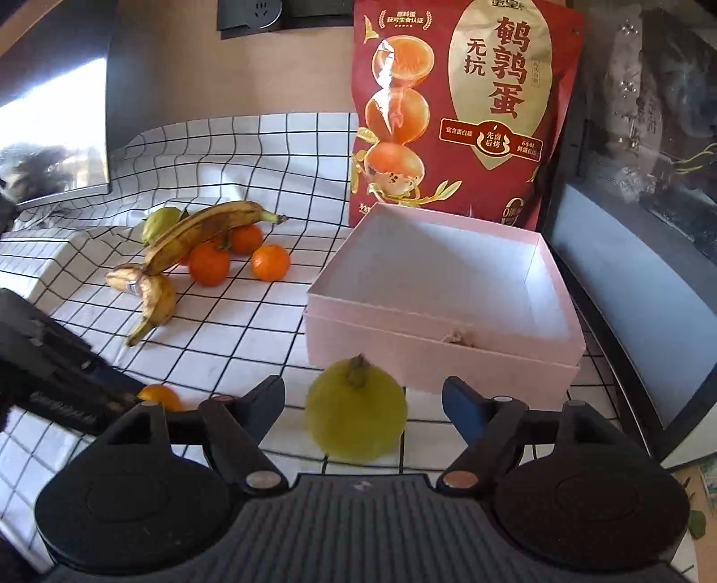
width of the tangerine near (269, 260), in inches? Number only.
1.7
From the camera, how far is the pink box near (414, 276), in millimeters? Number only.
367
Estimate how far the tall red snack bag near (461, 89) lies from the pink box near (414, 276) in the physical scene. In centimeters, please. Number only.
22.0
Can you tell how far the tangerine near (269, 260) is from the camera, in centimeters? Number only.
34.0
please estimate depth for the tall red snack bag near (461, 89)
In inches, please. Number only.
11.8
